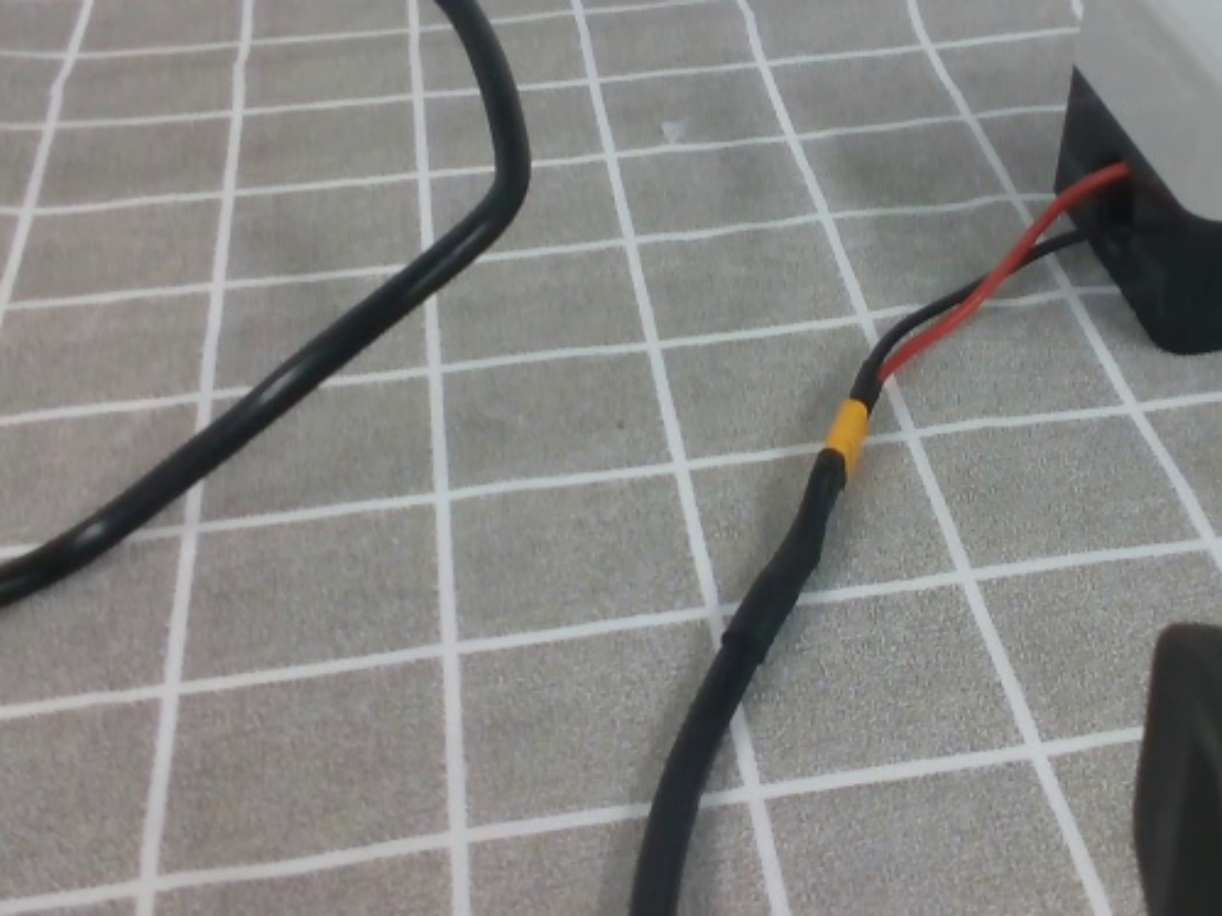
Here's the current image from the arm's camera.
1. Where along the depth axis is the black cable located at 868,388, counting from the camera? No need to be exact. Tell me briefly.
Depth: 31 centimetres.
